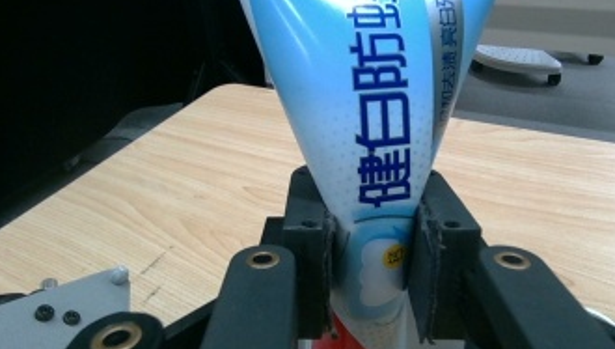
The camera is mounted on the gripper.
**How far into the scene is pixel [353, 219], counting from the camera?
(1) 0.021m (2) 0.082m (3) 0.041m**
2

**what is distance between the blue toothpaste tube at [371, 124] and pixel [127, 299]
(1) 0.108m (2) 0.017m (3) 0.032m (4) 0.058m**
1

**Along the viewing direction, how far away is the blue toothpaste tube at [371, 124]?
(1) 0.044m (2) 0.218m (3) 0.128m (4) 0.075m**
4

